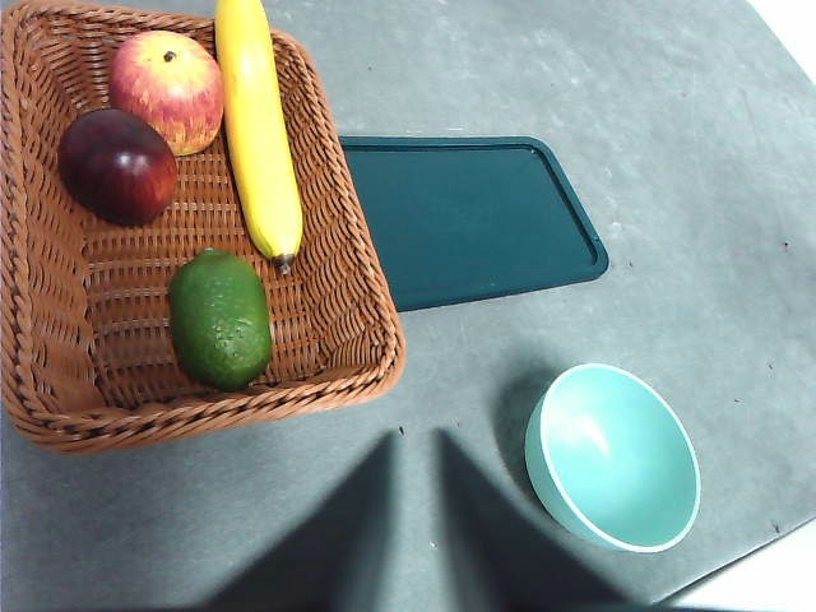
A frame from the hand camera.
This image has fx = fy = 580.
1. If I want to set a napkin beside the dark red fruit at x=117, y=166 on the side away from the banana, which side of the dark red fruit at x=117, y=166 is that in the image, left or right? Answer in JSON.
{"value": "left"}
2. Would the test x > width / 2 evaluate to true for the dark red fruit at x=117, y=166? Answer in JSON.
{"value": "no"}
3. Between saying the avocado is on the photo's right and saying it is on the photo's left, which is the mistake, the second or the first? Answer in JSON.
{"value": "the first"}
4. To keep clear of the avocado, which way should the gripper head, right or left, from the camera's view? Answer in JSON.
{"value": "right"}
